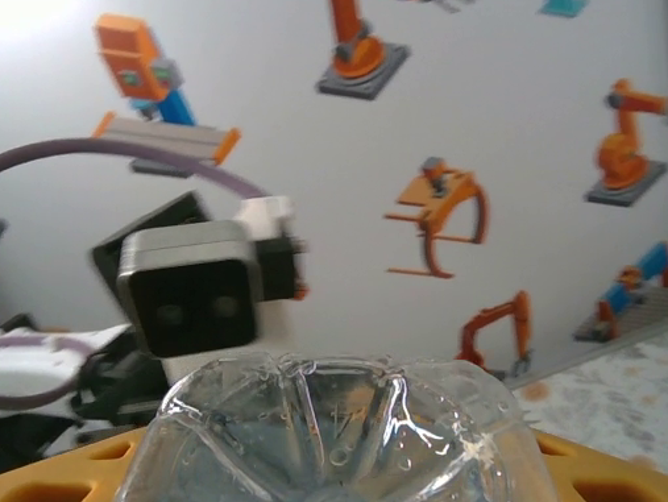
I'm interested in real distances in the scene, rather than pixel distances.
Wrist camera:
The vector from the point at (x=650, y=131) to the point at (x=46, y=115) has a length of 80.4 cm.
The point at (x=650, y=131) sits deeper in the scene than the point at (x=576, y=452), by 65.1 cm.
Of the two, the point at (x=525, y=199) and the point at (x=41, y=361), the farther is the point at (x=525, y=199).
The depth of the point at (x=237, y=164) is 68.9 cm.
